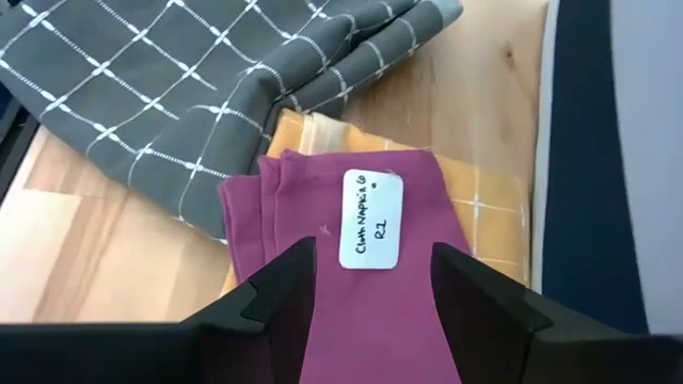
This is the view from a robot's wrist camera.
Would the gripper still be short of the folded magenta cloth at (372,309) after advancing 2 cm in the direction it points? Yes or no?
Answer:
Yes
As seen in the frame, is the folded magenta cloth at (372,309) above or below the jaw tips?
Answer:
The folded magenta cloth at (372,309) appears below the jaw tips in the frame.
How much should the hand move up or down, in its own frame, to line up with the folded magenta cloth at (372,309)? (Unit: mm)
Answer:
For the arm to point straight at the folded magenta cloth at (372,309), its up/down shift in gripper coordinates is 62 mm down.
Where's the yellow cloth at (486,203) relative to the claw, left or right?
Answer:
Relative to the end effector, the yellow cloth at (486,203) falls on the right.
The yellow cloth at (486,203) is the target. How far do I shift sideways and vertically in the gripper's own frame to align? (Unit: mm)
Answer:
Aligning the claw with the yellow cloth at (486,203) in the tool frame takes 84 mm right and 30 mm down.
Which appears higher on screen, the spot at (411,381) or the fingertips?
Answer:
The fingertips are higher in the picture.
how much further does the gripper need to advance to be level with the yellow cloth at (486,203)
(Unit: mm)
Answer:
Ignoring sideways offset, the yellow cloth at (486,203) is ahead of the fingertips along the approach axis by 115 mm.
